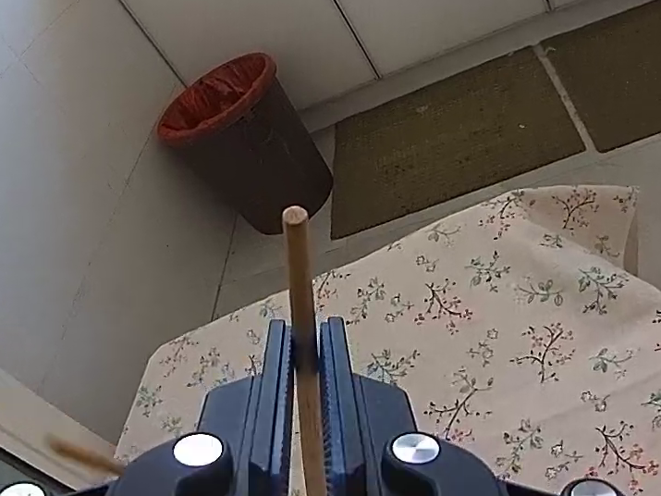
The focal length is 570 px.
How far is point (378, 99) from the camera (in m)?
1.28
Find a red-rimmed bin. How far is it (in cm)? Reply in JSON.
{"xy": [236, 129], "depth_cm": 99.8}
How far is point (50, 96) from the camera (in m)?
0.88
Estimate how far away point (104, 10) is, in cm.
108.0
